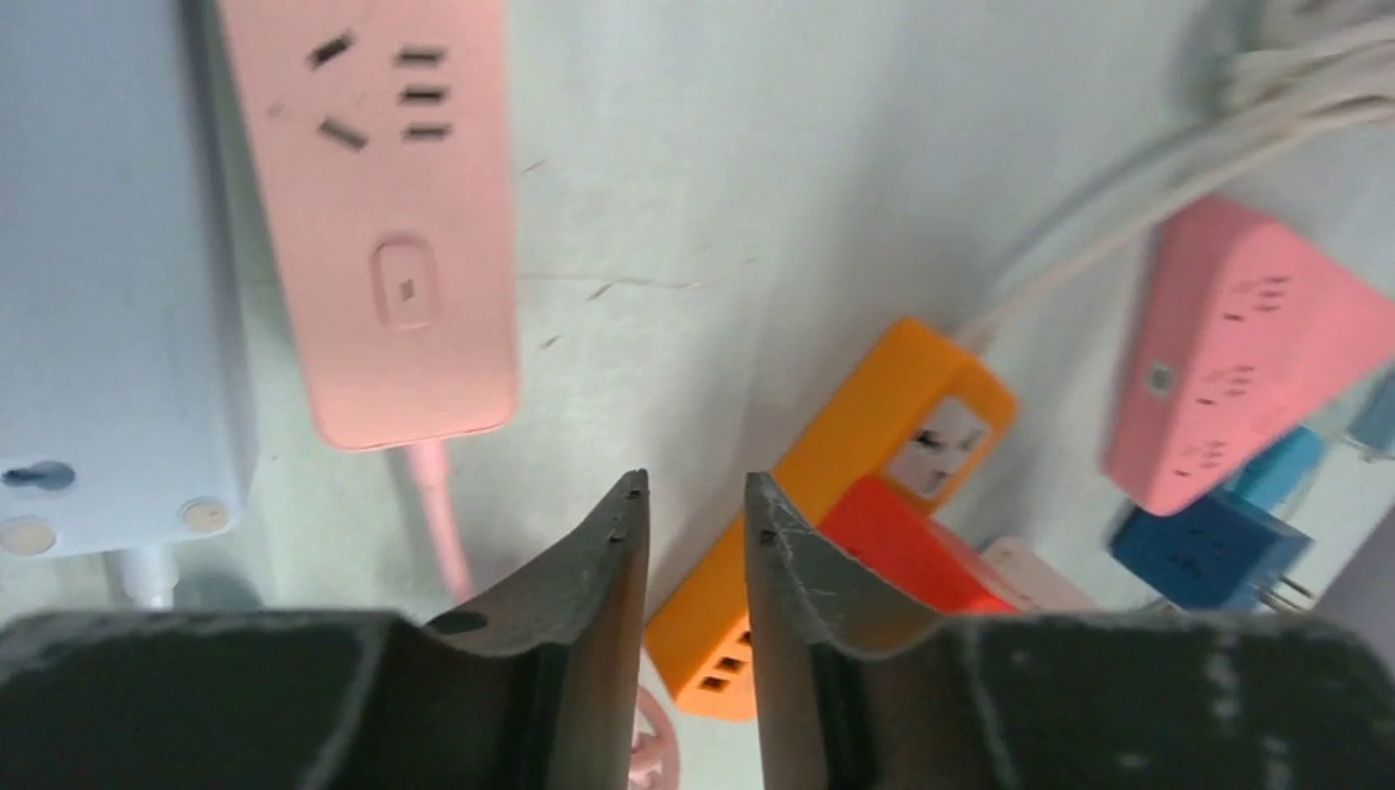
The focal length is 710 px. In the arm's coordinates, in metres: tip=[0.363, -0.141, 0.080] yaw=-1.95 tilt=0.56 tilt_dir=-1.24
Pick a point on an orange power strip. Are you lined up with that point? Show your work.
Orange power strip: pixel (913, 420)
Where the gripper would land: (596, 358)
Offset right in the image ≈ 0.093 m
Offset up in the image ≈ -0.029 m
Image right, in the arm's axes = (cos(yaw), sin(yaw)) = (cos(-1.95), sin(-1.95)) = (-0.370, -0.929)
Image up, in the arm's axes = (-sin(yaw), cos(yaw)) = (0.929, -0.370)
Move = offset right * image right + offset up * image up = 0.093 * (-0.370, -0.929) + (-0.029) * (0.929, -0.370) = (-0.061, -0.076) m
Target = tip + move = (0.363, -0.141) + (-0.061, -0.076) = (0.302, -0.217) m
Length of the move = sqrt((-0.061)^2 + (-0.076)^2) = 0.097 m
Lined up (within 0.02 m)? 0.097 >= 0.02, so no
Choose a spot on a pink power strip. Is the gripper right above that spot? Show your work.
Pink power strip: pixel (1265, 329)
Where the gripper would land: (596, 358)
Offset right in the image ≈ 0.271 m
Offset up in the image ≈ -0.030 m, ignoring height (the point only appears above the landing spot because of the viewpoint)
Image right, in the arm's axes = (cos(yaw), sin(yaw)) = (cos(-1.95), sin(-1.95)) = (-0.370, -0.929)
Image up, in the arm's axes = (-sin(yaw), cos(yaw)) = (0.929, -0.370)
Move = offset right * image right + offset up * image up = 0.271 * (-0.370, -0.929) + (-0.030) * (0.929, -0.370) = (-0.128, -0.241) m
Target = tip + move = (0.363, -0.141) + (-0.128, -0.241) = (0.235, -0.382) m
Length of the move = sqrt((-0.128)^2 + (-0.241)^2) = 0.273 m
Lined up (within 0.02 m)? 0.273 >= 0.02, so no
